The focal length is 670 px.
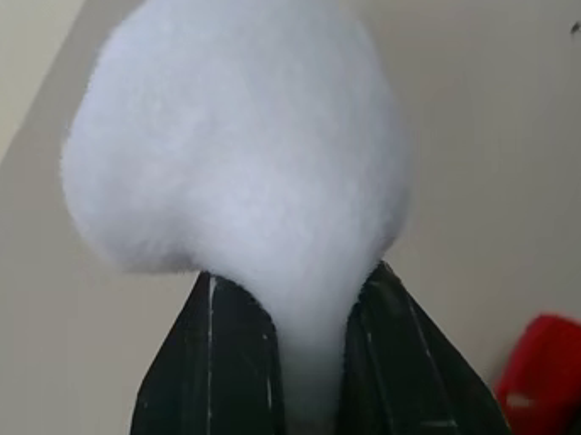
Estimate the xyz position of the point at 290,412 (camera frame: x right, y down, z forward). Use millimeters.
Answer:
(0, 21, 72)

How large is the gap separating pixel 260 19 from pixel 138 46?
0.60 inches

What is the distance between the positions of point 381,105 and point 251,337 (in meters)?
0.032

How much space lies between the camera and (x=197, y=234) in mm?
76

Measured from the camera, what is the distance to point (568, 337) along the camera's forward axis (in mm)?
116

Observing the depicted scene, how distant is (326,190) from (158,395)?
27 millimetres

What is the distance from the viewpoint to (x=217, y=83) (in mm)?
75

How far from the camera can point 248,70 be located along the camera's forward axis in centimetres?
7.5

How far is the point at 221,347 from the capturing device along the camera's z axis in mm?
65

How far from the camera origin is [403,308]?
0.072 metres

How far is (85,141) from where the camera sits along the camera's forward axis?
8.2cm

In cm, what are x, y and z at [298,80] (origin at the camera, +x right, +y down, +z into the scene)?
(0.1, -1.5, 7.5)

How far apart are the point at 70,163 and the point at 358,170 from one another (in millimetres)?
38

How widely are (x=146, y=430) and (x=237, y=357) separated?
1.1 centimetres

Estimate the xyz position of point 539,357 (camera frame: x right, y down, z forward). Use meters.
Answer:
(0.042, 0.024, 0.117)

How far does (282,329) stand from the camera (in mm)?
70

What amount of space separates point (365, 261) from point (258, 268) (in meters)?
0.012

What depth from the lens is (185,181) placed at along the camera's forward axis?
0.249 feet
